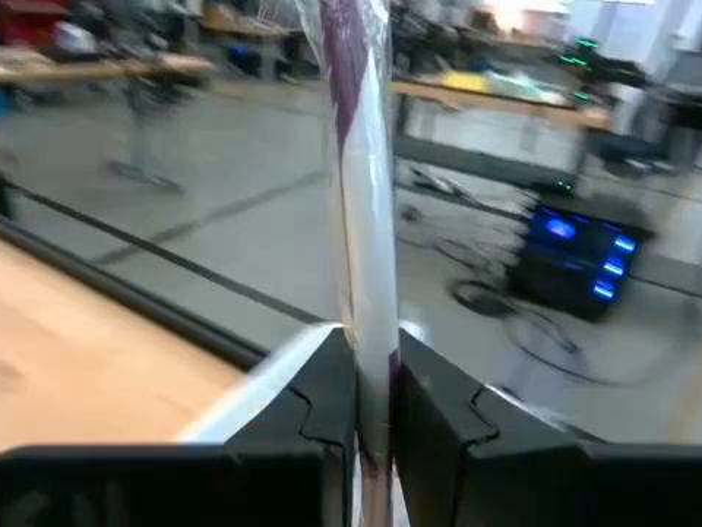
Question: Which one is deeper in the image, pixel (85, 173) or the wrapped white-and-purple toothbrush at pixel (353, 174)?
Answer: Pixel (85, 173).

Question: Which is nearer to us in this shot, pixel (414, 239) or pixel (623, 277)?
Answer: Pixel (623, 277).

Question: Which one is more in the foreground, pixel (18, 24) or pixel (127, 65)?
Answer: Pixel (127, 65).

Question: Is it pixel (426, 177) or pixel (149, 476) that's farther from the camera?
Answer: Pixel (426, 177).

